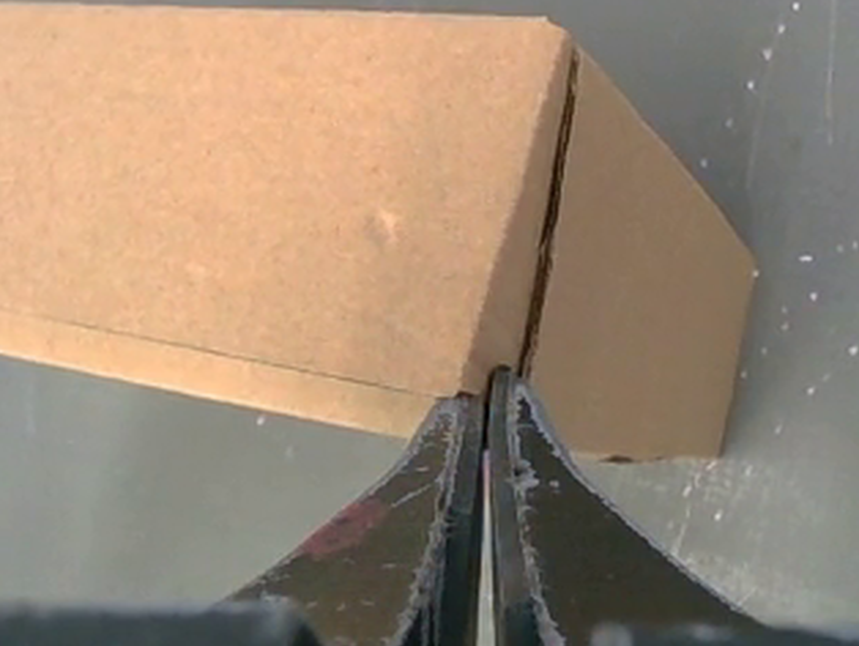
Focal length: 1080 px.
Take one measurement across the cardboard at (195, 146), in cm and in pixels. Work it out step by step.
Actual size ≈ 6.4 cm
Edges: (172, 387), (209, 11)
Apparent size = √((209 − 172)² + (387 − 11)²) = 378 px
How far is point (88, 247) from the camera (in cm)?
17.3
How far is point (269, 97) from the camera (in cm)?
17.2
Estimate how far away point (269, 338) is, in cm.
15.5
